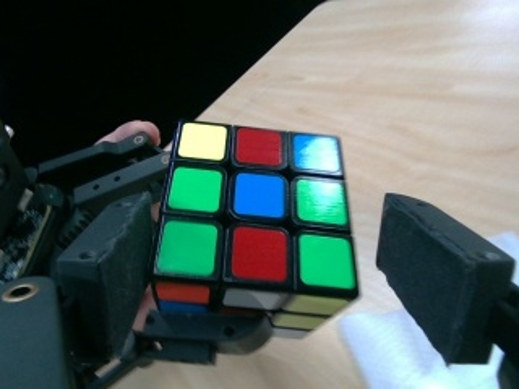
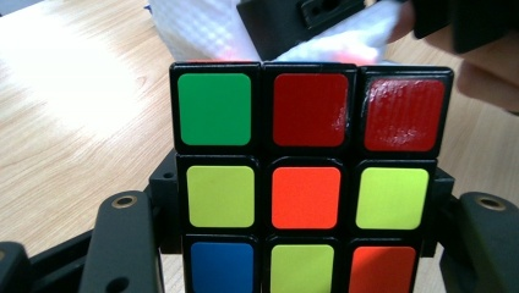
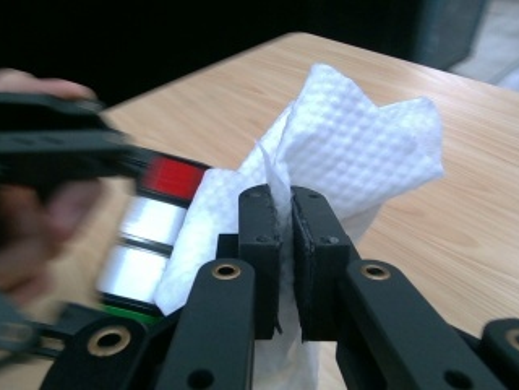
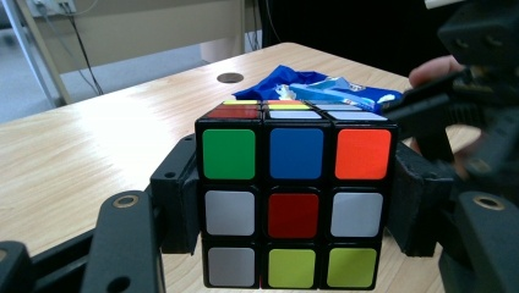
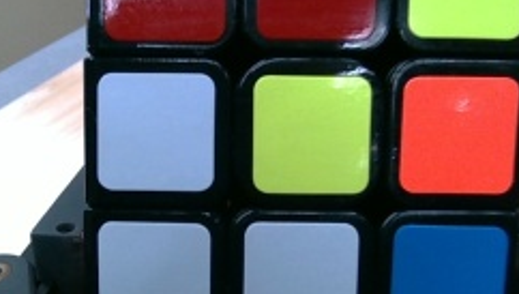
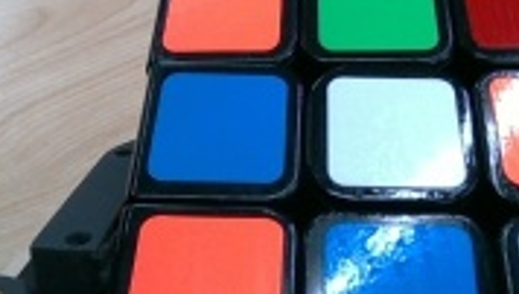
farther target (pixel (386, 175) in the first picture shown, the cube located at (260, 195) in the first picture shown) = pixel (386, 175) in the first picture shown
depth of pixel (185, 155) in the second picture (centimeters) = 7
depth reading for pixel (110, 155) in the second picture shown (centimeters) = 20
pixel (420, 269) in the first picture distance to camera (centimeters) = 8
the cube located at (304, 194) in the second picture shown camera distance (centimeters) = 7
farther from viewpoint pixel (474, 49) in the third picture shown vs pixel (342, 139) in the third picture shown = pixel (474, 49) in the third picture shown
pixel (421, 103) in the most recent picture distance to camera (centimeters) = 8
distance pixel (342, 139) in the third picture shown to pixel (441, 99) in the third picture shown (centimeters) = 37
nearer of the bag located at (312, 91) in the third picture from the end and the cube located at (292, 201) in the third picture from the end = cube
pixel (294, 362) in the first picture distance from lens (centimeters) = 23
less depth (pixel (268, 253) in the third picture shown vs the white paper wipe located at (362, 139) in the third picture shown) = pixel (268, 253) in the third picture shown
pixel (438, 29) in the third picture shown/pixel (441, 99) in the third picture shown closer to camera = pixel (441, 99) in the third picture shown
